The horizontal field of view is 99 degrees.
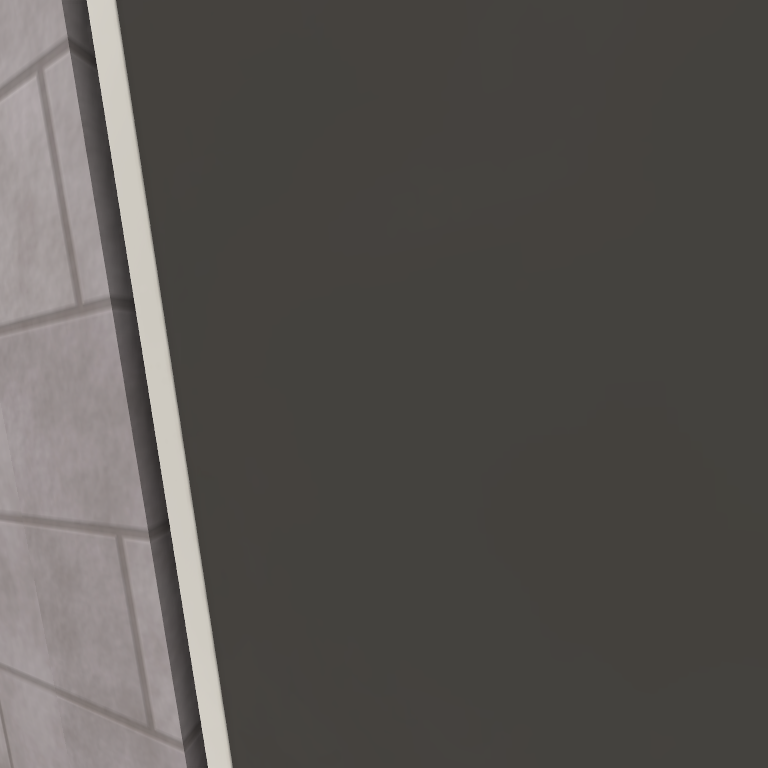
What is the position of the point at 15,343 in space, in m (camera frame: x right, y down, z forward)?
(-0.364, -0.040, 0.320)

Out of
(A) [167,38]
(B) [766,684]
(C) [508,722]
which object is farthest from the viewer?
(A) [167,38]

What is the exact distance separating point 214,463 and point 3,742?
0.580 metres

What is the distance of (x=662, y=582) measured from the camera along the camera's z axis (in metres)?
0.155

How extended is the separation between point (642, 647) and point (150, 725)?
427 millimetres

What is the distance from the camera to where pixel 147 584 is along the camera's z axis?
0.944 feet

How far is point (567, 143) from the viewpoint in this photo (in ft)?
0.492

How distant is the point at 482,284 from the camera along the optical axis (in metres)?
0.169

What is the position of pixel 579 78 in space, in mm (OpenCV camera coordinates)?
(88, -138, 146)

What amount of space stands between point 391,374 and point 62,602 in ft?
1.445

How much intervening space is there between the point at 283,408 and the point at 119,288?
0.191 meters

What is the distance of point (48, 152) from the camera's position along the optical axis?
0.898 feet

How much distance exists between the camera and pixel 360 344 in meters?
0.196

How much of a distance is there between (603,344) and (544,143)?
0.099 meters

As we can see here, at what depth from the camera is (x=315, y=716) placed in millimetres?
238

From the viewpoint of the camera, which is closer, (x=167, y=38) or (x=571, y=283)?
(x=571, y=283)

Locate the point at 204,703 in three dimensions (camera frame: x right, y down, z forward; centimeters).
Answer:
(-15.4, 27.4, 27.8)

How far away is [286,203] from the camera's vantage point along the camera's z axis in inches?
7.99

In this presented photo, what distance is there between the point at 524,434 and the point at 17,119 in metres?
0.485

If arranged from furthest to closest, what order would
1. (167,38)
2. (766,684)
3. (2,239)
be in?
(2,239), (167,38), (766,684)

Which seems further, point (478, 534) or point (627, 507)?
point (478, 534)

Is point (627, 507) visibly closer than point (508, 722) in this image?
Yes

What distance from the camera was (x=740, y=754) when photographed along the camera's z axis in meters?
0.151
